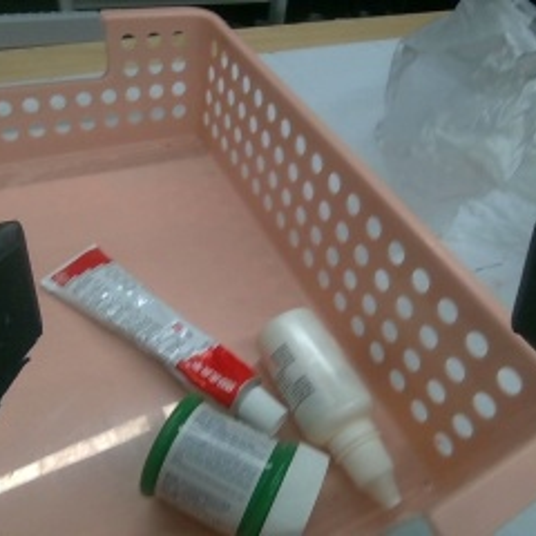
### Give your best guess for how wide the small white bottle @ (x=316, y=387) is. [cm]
around 3.0 cm

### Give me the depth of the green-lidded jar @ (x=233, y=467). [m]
around 0.153 m

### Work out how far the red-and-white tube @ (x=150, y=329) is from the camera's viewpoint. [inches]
around 8.4 in

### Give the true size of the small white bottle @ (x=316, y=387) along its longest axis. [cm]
around 8.4 cm

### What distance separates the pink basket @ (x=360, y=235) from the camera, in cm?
around 20.3 cm

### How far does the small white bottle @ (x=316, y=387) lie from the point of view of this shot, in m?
around 0.187 m

